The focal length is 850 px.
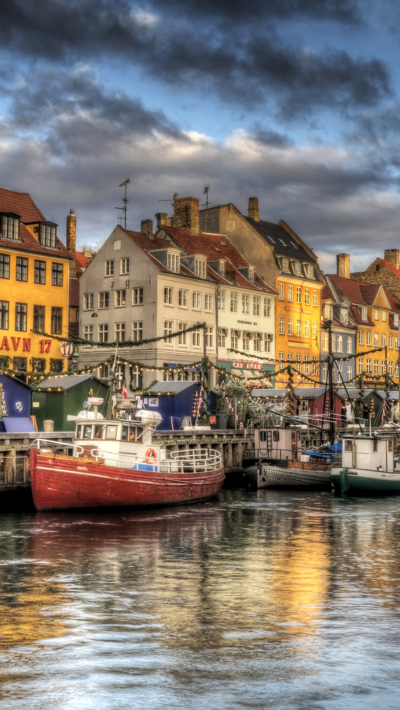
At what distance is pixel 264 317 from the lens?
7244cm

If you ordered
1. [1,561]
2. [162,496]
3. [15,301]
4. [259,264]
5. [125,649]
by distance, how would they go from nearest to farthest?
[125,649] < [1,561] < [162,496] < [15,301] < [259,264]

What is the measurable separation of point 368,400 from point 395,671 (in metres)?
57.3

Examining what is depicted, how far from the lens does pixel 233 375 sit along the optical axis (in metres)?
53.6

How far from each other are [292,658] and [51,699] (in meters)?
3.79

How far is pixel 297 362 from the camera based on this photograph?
61.8 m

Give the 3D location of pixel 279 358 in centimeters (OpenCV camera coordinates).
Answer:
(686, 30, 7338)

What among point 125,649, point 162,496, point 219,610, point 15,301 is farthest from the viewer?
point 15,301

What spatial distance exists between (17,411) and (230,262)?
3224 cm

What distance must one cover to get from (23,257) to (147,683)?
4696 centimetres

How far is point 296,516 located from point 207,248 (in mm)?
42330

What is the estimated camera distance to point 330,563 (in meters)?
21.7

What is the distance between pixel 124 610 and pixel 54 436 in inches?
826

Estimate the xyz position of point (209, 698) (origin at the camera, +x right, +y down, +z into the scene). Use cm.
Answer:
(13, 443, 1098)

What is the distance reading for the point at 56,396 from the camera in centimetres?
4653

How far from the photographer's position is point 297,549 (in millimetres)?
23969

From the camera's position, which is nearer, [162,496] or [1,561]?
[1,561]

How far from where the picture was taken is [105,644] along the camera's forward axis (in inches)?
527

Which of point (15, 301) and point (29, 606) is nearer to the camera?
point (29, 606)

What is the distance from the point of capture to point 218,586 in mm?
18422

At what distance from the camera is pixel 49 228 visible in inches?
2297

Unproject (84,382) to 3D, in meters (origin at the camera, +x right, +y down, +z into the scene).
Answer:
(-6.34, 1.52, 46.91)

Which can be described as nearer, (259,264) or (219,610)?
(219,610)
